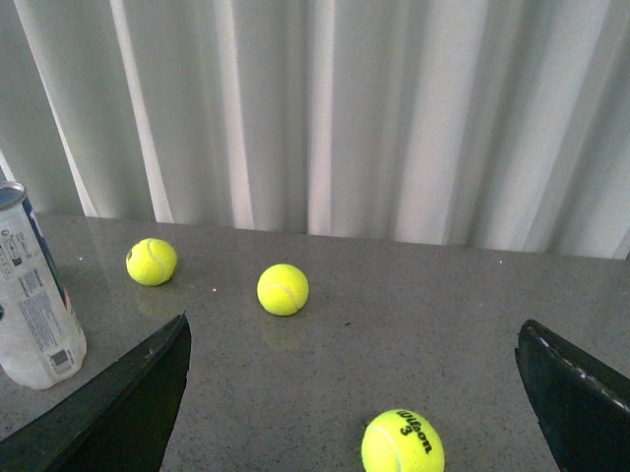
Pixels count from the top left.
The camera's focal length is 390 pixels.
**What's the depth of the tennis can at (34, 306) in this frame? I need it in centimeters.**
36.6 cm, roughly.

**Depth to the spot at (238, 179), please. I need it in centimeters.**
Roughly 68.7 cm from the viewpoint.

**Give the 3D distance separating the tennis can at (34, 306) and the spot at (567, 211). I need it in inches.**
My estimate is 30.5 in.

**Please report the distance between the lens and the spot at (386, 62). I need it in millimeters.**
571 mm from the camera.

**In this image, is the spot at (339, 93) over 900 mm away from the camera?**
No.

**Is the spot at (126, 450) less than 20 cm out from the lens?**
Yes.

